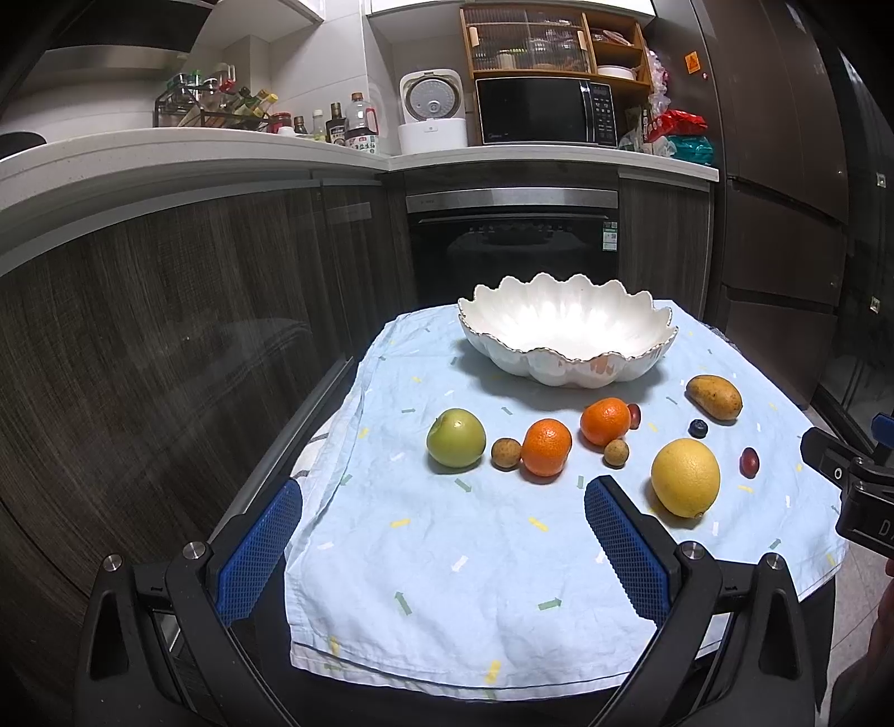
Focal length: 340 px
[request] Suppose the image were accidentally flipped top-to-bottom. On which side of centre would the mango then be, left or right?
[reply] right
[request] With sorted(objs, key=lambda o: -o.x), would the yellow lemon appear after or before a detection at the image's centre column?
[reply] before
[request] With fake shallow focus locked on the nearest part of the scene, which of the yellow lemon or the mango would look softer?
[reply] the mango
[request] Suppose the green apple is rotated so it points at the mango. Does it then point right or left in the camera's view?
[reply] right
